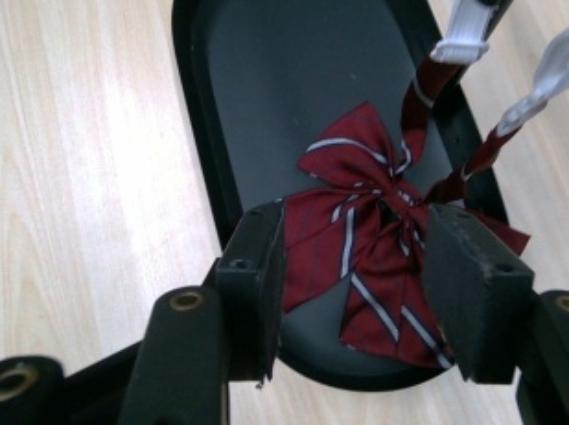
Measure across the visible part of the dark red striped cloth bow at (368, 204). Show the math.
True size ≈ 14.3 cm
Opposite edges: (365, 350), (371, 105)
Size in the image = √((371 - 365)² + (350 - 105)²) = 245 px
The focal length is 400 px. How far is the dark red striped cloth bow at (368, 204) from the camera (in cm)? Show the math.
Distance = focal length × true size / size in the image = 400 × 14.3 / 245 = 23.3 cm
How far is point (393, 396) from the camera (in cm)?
23.2
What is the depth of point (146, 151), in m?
0.260
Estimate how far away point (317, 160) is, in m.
0.244
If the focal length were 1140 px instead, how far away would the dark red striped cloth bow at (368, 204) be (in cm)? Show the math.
Distance = focal length × true size / size in the image = 1140 × 14.3 / 245 = 66.5 cm
